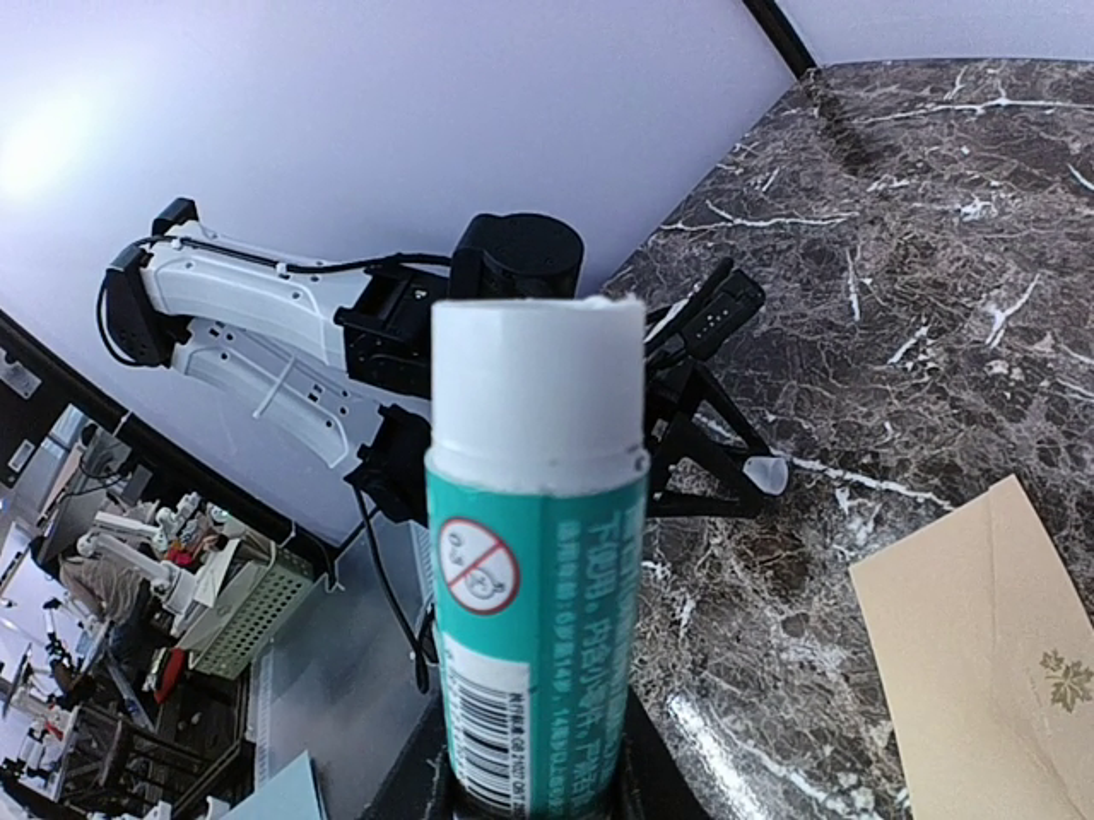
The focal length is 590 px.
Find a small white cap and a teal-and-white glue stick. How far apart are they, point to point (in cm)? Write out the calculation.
Small white cap: pixel (537, 376), depth ≈ 5.0 cm
Teal-and-white glue stick: pixel (537, 462), depth ≈ 5.0 cm
Difference in the image plane ≈ 0.7 cm
Depth difference = 5.0 - 5.0 = 0.0 cm
Straight-line distance = √(difference in the image plane² + depth difference²) = √(0.7² + 0.0²) = 0.7 cm
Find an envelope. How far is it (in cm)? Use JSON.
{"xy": [982, 636], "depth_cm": 20.8}
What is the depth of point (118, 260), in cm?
35.1
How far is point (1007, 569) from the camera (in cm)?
21.3
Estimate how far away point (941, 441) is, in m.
0.288
